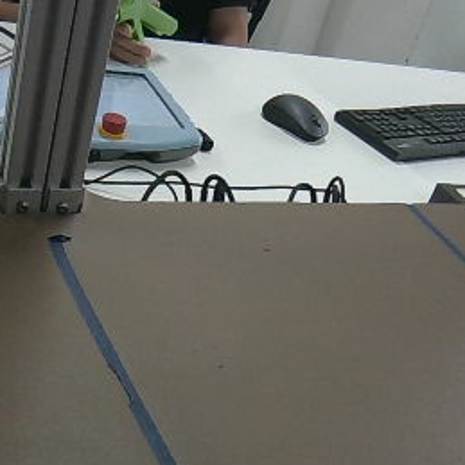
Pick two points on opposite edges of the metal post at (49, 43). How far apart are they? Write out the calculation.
Actual size ~ 6.2 cm
Edges: (18, 39), (107, 52)
Size in the image = sqrt((107 - 18)**2 + (52 - 39)**2) = 90 px
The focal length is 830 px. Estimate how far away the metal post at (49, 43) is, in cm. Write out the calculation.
Distance from the camera = focal length * actual size / size in the image = 830 * 6.2 / 90 = 57.2 cm
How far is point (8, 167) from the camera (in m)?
0.618
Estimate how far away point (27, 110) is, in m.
0.594
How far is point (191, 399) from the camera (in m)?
0.535
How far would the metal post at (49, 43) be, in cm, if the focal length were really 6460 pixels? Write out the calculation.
Distance from the camera = focal length * actual size / size in the image = 6460 * 6.2 / 90 = 445.0 cm
